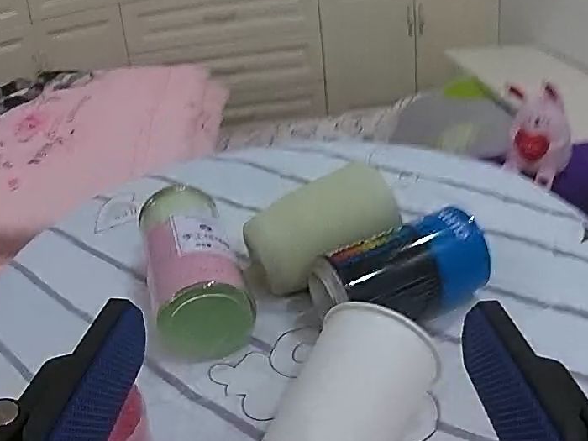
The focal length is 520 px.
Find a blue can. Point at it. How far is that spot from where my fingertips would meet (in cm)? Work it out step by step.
Where the fingertips would meet: at (306, 318), depth ≈ 12.9 cm
Blue can: at (424, 267), depth ≈ 31.3 cm
Forward = object depth - fingertip depth = 31.3 - 12.9 = 18.4 cm
Right of the fingertips ≈ 7.5 cm
Down from the fingertips ≈ 2.1 cm
Distance = sqrt(forward^2 + right^2 + down^2) = sqrt(18.4^2 + 7.5^2 + 2.1^2) = 20.0 cm
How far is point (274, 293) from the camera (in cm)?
36.7
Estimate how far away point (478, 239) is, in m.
0.326
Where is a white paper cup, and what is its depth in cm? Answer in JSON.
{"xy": [368, 374], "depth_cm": 23.2}
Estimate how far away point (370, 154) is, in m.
0.561
